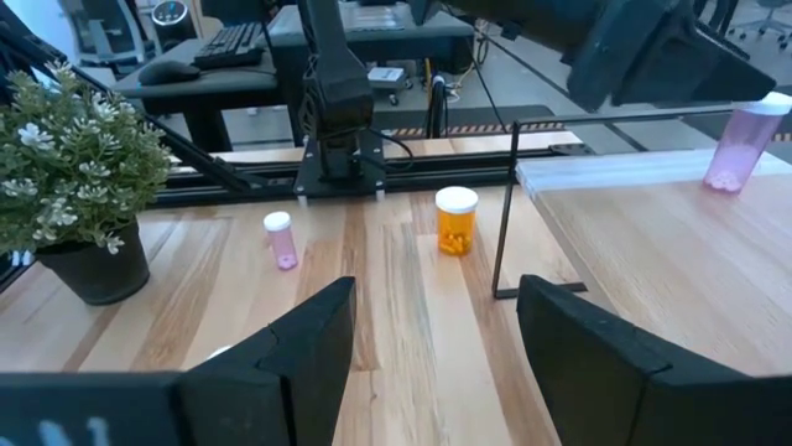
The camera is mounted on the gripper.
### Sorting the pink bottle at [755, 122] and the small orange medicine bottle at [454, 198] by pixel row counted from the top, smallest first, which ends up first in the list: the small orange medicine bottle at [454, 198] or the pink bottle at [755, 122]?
the pink bottle

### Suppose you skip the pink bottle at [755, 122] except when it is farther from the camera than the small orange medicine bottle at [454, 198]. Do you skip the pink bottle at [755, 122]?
yes

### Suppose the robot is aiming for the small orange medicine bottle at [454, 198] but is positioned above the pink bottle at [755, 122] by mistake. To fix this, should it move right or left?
left

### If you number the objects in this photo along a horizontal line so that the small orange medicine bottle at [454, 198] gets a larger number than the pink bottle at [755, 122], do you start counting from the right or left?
right

